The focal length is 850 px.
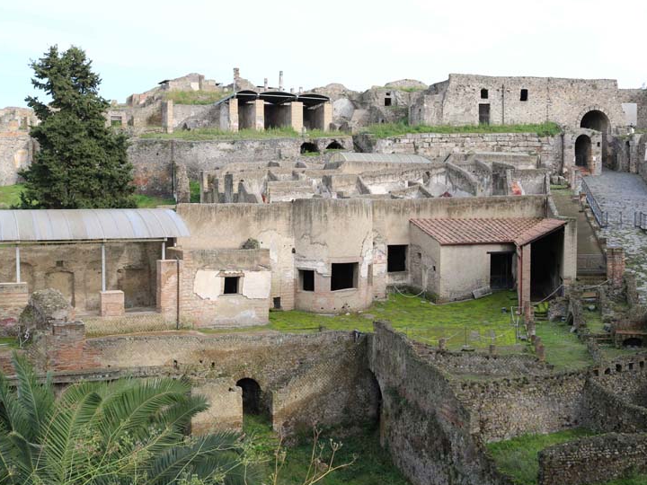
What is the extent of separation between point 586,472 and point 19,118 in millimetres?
40812

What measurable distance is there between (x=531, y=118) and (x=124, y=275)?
24270mm

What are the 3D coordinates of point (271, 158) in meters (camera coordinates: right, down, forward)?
(-2.05, -3.34, 33.92)

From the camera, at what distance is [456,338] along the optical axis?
16876 mm

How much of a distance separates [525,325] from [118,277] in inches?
375

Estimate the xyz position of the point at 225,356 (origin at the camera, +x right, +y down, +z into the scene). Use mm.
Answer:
(-2025, 2339, 17576)

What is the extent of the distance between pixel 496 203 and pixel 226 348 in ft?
30.4

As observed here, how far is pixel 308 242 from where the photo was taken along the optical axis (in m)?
21.0

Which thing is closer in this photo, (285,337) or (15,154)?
(285,337)

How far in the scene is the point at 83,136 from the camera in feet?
86.0

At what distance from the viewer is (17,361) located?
1132cm

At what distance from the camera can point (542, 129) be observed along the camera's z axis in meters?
37.1

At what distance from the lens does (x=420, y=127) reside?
123ft

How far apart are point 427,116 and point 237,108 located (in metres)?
8.67

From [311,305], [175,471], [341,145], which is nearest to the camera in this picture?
[175,471]

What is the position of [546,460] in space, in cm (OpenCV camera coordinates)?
(293, 286, 1122)

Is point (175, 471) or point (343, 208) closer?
point (175, 471)

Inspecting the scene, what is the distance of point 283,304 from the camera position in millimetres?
21047

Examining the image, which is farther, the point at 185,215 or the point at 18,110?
the point at 18,110

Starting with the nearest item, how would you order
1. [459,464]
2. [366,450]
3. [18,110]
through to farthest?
[459,464] < [366,450] < [18,110]

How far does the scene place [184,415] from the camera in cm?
1180

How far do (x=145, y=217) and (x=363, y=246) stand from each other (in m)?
5.45

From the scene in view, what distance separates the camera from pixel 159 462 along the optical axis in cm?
988
